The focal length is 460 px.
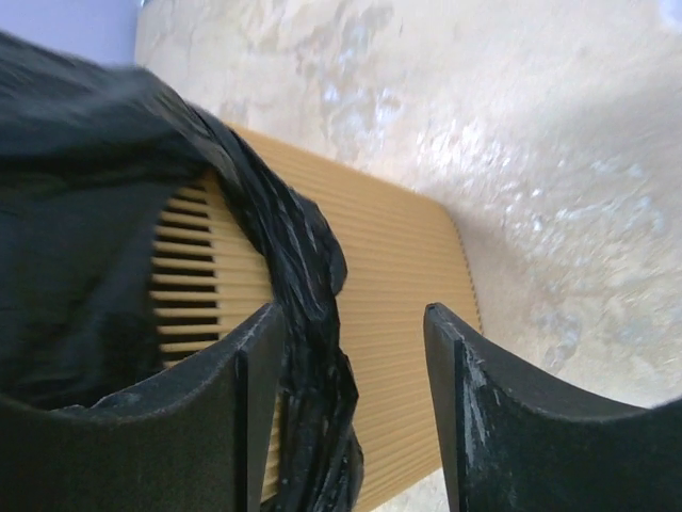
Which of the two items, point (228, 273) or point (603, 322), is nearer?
point (228, 273)

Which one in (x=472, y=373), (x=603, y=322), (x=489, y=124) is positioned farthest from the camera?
(x=489, y=124)

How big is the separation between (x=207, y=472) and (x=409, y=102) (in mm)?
332

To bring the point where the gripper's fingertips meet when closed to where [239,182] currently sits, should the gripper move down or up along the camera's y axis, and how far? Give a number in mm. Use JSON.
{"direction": "up", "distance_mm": 54}

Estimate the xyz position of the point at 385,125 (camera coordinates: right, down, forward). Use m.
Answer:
(0.036, -0.106, 0.377)

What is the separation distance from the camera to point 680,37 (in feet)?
0.758

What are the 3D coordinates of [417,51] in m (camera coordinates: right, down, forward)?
(0.059, -0.158, 0.358)

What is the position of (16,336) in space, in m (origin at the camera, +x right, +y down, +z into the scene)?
(-0.082, 0.020, 0.118)

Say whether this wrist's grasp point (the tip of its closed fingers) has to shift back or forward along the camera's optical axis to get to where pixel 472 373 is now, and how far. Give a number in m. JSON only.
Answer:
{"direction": "back", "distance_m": 0.057}

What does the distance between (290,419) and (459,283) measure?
0.565 ft

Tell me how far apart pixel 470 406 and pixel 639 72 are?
24.2 cm

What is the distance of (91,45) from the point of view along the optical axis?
81.1 cm

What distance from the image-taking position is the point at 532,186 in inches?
11.21

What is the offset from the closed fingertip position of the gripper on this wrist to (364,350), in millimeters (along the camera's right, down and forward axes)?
(8, 16, 68)

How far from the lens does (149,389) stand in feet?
0.269

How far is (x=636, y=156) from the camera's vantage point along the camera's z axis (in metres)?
0.242

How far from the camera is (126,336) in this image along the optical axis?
135 mm

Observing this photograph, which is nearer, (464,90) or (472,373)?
(472,373)

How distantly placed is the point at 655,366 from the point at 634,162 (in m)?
0.108

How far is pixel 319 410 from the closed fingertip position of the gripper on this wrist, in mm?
33

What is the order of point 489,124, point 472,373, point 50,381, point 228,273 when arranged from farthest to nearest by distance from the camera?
1. point 489,124
2. point 228,273
3. point 50,381
4. point 472,373

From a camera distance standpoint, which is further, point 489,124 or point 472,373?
point 489,124

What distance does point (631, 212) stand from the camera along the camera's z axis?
0.243 metres

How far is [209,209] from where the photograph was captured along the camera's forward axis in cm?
16.5

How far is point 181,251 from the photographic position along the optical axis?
0.504 ft

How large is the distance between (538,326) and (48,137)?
0.260 m

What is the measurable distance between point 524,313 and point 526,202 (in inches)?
2.73
